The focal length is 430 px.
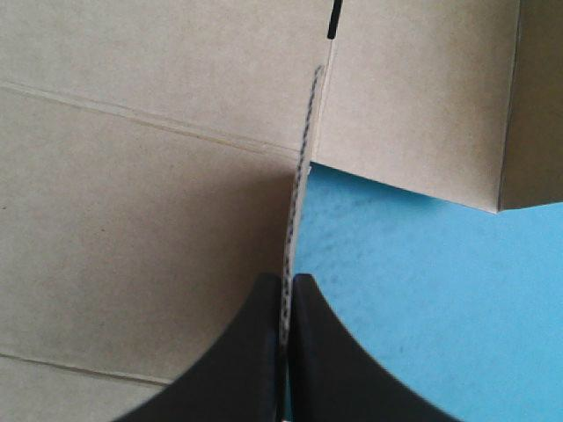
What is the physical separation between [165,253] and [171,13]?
0.116 meters

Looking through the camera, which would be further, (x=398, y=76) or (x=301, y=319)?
(x=398, y=76)

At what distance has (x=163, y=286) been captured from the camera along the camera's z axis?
20.4 centimetres

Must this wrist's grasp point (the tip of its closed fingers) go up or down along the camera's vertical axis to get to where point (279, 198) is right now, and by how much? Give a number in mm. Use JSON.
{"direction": "up", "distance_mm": 28}

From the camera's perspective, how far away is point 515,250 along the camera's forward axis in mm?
258

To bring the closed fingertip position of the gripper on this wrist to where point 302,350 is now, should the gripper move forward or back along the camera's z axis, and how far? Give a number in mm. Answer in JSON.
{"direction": "back", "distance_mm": 39}

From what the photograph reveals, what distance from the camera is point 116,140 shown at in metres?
0.203

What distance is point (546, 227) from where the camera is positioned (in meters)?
0.263

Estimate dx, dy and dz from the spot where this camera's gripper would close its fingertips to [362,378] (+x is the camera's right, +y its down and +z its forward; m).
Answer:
(0.012, -0.001, -0.050)

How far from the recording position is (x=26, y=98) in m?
0.196

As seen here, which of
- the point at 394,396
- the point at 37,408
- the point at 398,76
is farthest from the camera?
the point at 398,76

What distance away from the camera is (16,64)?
195mm

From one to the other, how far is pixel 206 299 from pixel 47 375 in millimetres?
74

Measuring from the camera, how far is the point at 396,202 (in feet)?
0.788

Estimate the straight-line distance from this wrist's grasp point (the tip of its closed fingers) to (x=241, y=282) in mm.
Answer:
93

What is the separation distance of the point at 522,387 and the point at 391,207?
134 mm

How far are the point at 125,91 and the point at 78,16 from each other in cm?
3.9

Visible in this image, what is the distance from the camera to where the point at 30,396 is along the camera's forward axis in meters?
0.189

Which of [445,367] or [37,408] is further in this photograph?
[445,367]

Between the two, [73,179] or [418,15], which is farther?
[418,15]

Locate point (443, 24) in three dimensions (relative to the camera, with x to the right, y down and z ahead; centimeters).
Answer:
(9.2, -9.4, 24.7)

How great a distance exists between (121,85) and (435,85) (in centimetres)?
16.6

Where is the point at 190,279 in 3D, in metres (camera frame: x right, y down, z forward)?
(-0.043, 0.042, 0.207)

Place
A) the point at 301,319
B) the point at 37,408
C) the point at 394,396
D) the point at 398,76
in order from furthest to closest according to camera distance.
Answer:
the point at 398,76 > the point at 37,408 > the point at 301,319 > the point at 394,396

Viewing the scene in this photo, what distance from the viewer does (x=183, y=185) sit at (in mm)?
209

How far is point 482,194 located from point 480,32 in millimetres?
94

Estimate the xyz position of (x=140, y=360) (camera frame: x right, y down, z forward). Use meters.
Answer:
(-0.064, 0.078, 0.200)
